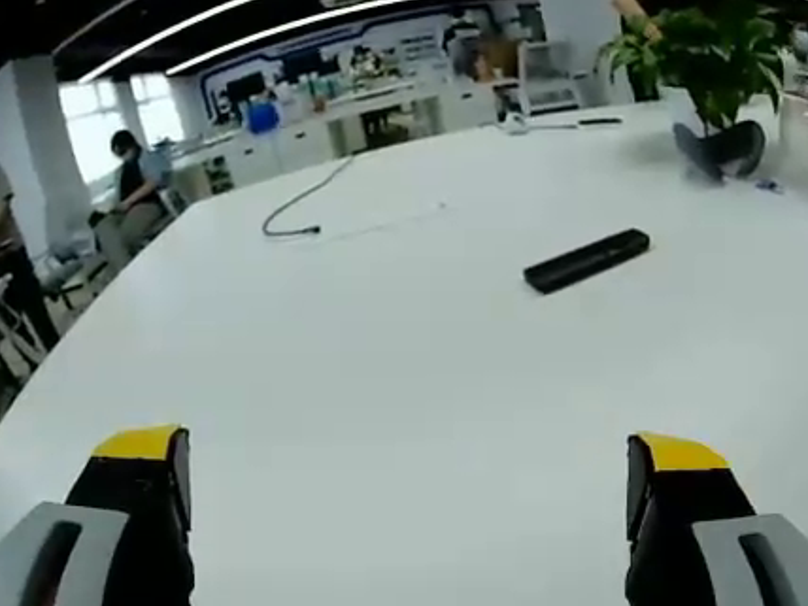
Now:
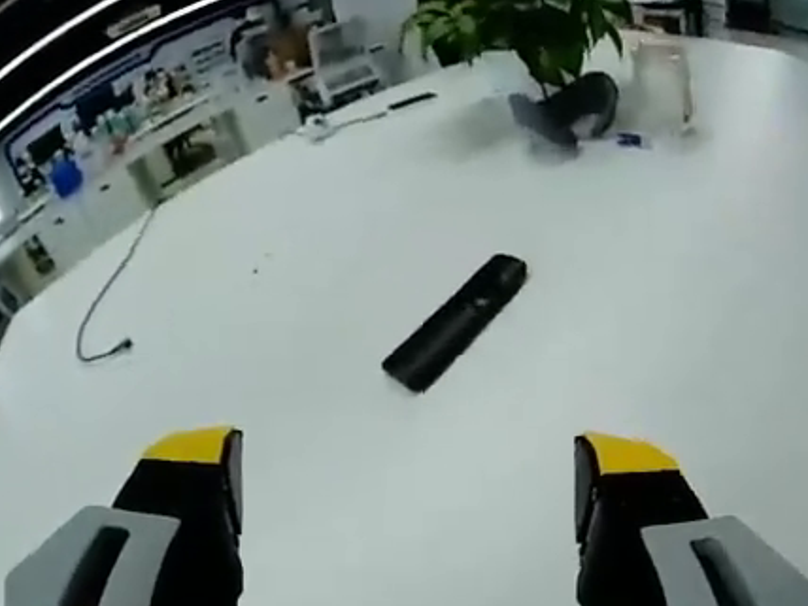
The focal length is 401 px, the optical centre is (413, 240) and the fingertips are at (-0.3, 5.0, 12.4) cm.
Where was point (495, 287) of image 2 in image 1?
[623, 248]
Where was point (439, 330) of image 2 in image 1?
[573, 262]
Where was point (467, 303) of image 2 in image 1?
[600, 250]
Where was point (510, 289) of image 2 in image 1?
[634, 252]
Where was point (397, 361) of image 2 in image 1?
[535, 272]
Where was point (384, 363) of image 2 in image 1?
[525, 270]
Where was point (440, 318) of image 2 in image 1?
[577, 254]
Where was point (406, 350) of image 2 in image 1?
[545, 267]
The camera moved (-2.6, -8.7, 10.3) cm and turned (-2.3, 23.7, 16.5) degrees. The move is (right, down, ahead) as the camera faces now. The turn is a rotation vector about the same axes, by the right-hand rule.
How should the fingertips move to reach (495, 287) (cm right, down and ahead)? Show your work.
Same point in image 1: (623, 248)
Lens distortion: too large to triangulate
Depth by eye ≈ 33.0 cm
Right of the camera ≈ 6.9 cm
Down from the camera ≈ 4.0 cm
From the fingertips = (right, down, depth) - fingertips = (6.9, 4.0, 33.0) - (-0.3, 5.0, 12.4) = (7.2, -1.0, 20.6) cm
Between the fingers? no
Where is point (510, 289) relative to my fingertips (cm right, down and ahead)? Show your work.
Same point in image 1: (634, 252)
Lens distortion: too large to triangulate
Depth by eye ≈ 33.3 cm
Right of the camera ≈ 8.2 cm
Down from the camera ≈ 4.2 cm
From the fingertips = (right, down, depth) - fingertips = (8.2, 4.2, 33.3) - (-0.3, 5.0, 12.4) = (8.5, -0.8, 20.9) cm
Between the fingers? no
